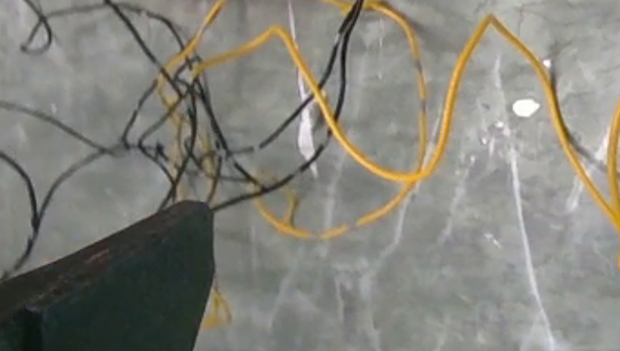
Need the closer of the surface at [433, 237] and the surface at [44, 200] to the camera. The surface at [433, 237].
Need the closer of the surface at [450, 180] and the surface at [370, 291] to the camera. The surface at [450, 180].
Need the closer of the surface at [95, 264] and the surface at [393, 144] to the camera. The surface at [95, 264].
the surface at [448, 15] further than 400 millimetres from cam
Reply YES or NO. NO.
